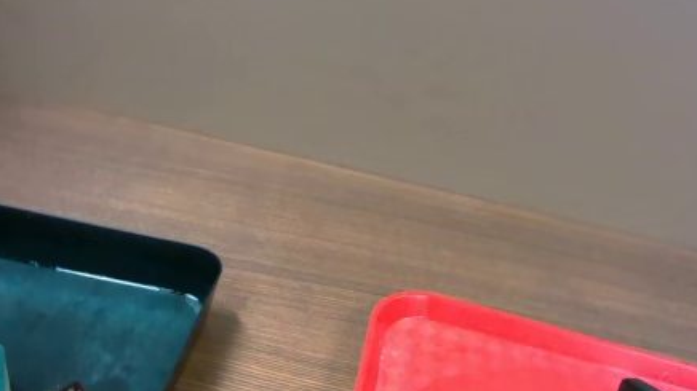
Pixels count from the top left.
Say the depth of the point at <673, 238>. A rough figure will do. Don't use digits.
six hundred fifteen millimetres
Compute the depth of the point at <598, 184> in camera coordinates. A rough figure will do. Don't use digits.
five hundred ninety-six millimetres
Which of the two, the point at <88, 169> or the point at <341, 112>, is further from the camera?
the point at <341, 112>
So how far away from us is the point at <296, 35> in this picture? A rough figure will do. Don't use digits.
five hundred sixty-three millimetres
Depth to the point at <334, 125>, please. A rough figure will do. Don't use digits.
six hundred two millimetres
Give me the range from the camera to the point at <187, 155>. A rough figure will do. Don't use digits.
five hundred seventy millimetres
